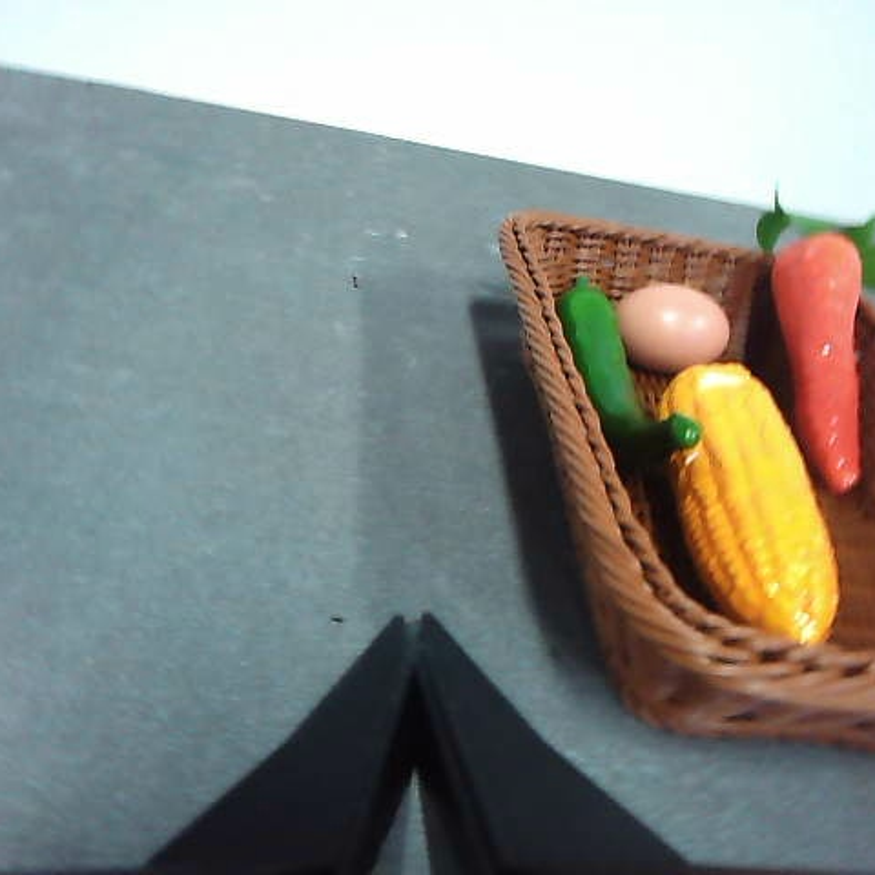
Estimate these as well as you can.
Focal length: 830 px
**After rotating the image 360 degrees, does the pinkish egg at [675, 329] appear to the left of the carrot?**
Yes

**If the camera moved only as far as the pinkish egg at [675, 329] is away, would it still fall short of the yellow-orange corn?**
No

**If the green pepper at [604, 361] is tapped gently on its left side as the camera sees it, so it shifts a bit, are the carrot and the green pepper at [604, 361] closer together or further apart afterwards?**
Closer together

**Would tapping the pinkish egg at [675, 329] from the left move it closer to the middle of the image?**
No

**Which edge should a side-to-side scan start from, left or right, if the yellow-orange corn is meant to come after the green pepper at [604, 361]?**
Left

**Sweeping upward from the bottom border of the picture, would the carrot be reached after the yellow-orange corn?**
Yes

